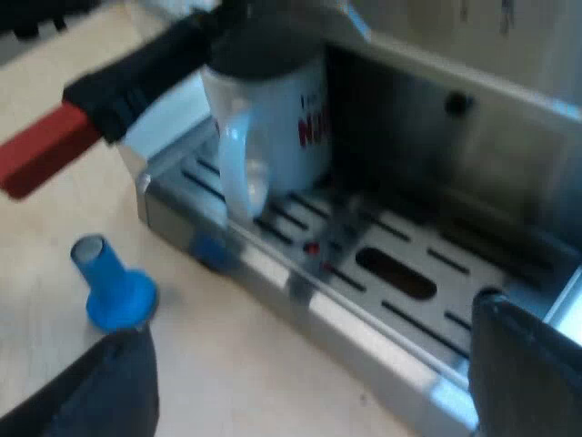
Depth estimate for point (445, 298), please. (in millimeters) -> Close to 325 mm.
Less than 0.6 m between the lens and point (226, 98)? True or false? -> true
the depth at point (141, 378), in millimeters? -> I'd estimate 102 mm.
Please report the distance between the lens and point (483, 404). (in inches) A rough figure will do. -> Approximately 4 in.
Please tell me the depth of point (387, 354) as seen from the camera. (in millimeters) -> 310 mm, roughly.
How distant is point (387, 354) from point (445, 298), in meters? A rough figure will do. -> That's roughly 0.05 m.
